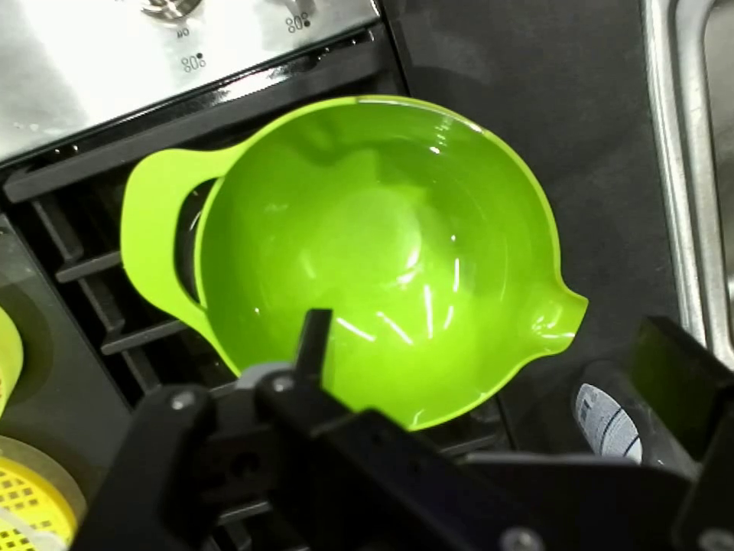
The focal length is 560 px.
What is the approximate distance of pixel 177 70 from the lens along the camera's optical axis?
36.1 centimetres

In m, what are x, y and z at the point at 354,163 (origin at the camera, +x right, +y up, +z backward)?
(-0.007, 0.065, -0.327)

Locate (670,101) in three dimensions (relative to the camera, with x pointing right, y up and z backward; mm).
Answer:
(237, 136, -431)

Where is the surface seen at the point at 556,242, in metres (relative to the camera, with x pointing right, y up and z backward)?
(0.094, 0.017, -0.276)

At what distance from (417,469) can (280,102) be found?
30.9cm

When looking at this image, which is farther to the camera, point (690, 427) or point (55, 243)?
point (55, 243)

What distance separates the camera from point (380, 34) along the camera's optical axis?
0.352 metres

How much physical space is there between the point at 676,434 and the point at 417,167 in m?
0.218

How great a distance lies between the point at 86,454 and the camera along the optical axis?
44.1cm

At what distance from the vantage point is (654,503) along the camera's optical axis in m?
0.085

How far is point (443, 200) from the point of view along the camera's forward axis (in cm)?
33.3

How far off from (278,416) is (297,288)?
0.254 m

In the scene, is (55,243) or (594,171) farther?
(594,171)

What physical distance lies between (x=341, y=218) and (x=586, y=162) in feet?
0.766

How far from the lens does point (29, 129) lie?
1.235 feet

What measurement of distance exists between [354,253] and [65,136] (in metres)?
0.206

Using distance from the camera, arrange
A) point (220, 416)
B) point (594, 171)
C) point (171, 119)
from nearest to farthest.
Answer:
point (220, 416), point (171, 119), point (594, 171)

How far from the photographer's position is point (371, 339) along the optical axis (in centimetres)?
36.4

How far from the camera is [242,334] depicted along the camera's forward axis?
0.322 metres

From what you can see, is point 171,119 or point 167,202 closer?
point 167,202

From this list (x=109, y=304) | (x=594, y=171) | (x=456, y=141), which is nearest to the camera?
(x=456, y=141)

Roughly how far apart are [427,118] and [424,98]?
183 mm

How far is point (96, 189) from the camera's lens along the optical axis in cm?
41.5
